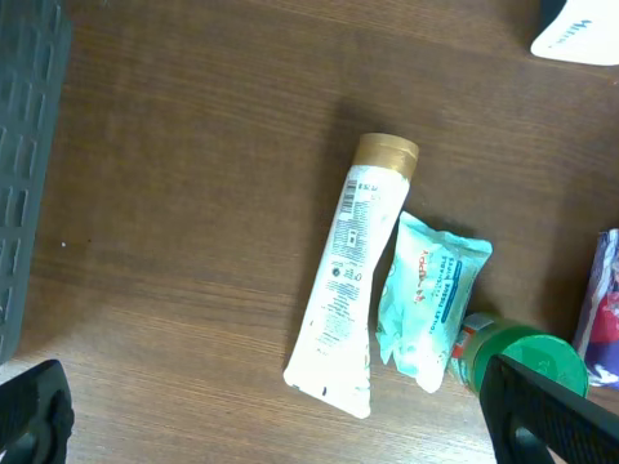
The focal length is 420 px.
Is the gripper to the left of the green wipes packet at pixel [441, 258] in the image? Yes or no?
yes
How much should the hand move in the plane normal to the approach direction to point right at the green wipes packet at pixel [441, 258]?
0.125 m right, 0.086 m down
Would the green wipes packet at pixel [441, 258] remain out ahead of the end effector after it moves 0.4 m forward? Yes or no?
no
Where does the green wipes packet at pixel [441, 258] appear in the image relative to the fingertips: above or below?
above
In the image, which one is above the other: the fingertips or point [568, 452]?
the fingertips
